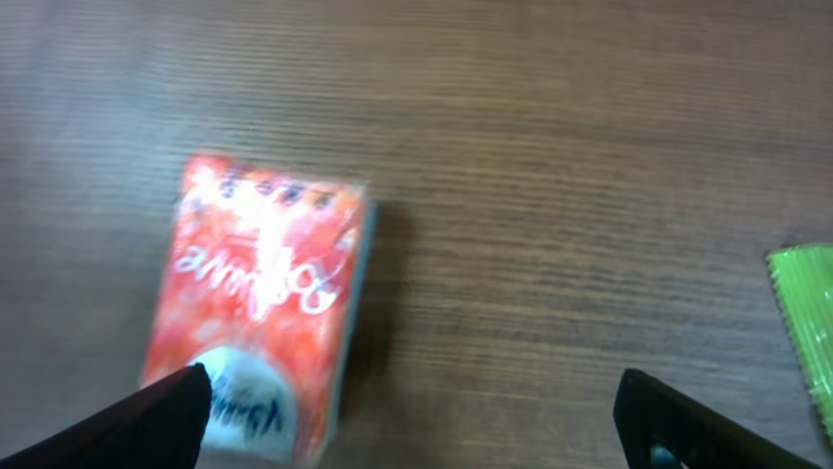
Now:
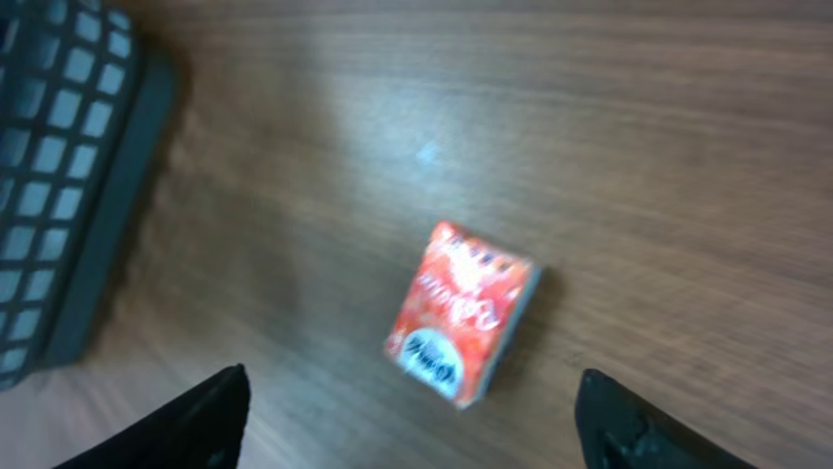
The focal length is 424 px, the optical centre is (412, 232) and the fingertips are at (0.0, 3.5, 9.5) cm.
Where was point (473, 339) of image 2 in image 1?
[302, 335]
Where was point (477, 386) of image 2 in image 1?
[325, 416]
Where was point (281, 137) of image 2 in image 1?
out of view
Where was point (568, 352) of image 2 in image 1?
[439, 314]
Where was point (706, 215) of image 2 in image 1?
[552, 92]
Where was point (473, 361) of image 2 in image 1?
[309, 374]
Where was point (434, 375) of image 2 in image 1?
[244, 429]
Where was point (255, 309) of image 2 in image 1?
out of view
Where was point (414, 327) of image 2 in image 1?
[188, 353]
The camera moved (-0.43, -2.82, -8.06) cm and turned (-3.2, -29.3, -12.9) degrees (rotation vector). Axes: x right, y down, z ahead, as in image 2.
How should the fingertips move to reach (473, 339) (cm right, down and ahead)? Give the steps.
Same point in image 1: (302, 335)
Lens distortion: small
Corrected for the turn = (302, 335) rotated by (3.2, 29.3, 12.9) degrees = (504, 307)
Disparity in y = 307 − 339 = -32 px
Pixels from centre = 307 − 232 = 75 px
Depth = (focal length × move down − pixels from centre × move ahead) ÷ disparity = (424 × (-2.82) − 75 × (-8.06)) ÷ (-32) = (-1195.68 − (-604.5)) ÷ (-32) = -591.18 ÷ (-32) = 18.5 cm
Right of the camera = (x − centre x) × depth ÷ focal length = (473 − 412) × 18.5 ÷ 424 = 2.7 cm
Down from the camera = (y − centre y) × depth ÷ focal length = (339 − 232) × 18.5 ÷ 424 = 4.7 cm
From the fingertips = (right, down, depth) − fingertips = (2.7, 4.7, 18.5) − (0.0, 3.5, 9.5) = (2.7, 1.2, 9.0) cm
Between the fingers? no
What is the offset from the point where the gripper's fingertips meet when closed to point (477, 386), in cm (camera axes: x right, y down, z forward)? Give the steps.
Same point in image 1: (325, 416)
Lens distortion: small
Corrected for the turn = (325, 416) rotated by (3.2, 29.3, 12.9) degrees = (508, 390)
Disparity in x = 508 − 477 = 31 px
Pixels from centre = 508 − 412 = 96 px
Depth = (focal length × move right − pixels from centre × move ahead) ÷ disparity = (424 × (-0.43) − 96 × (-8.06)) ÷ 31 = (-182.32 − (-773.76)) ÷ 31 = 591.44 ÷ 31 = 19.1 cm
Right of the camera = (x − centre x) × depth ÷ focal length = (477 − 412) × 19.1 ÷ 424 = 2.9 cm
Down from the camera = (y − centre y) × depth ÷ focal length = (386 − 232) × 19.1 ÷ 424 = 6.9 cm
From the fingertips = (right, down, depth) − fingertips = (2.9, 6.9, 19.1) − (0.0, 3.5, 9.5) = (2.9, 3.4, 9.6) cm
Between the fingers? no
